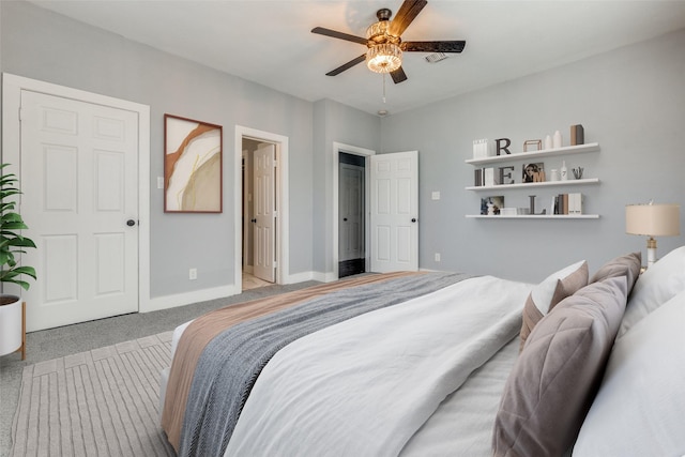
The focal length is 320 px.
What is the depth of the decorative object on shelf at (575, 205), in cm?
366.4
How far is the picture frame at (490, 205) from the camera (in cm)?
438.7
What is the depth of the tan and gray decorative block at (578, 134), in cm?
362.9
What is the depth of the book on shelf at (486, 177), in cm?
433.2
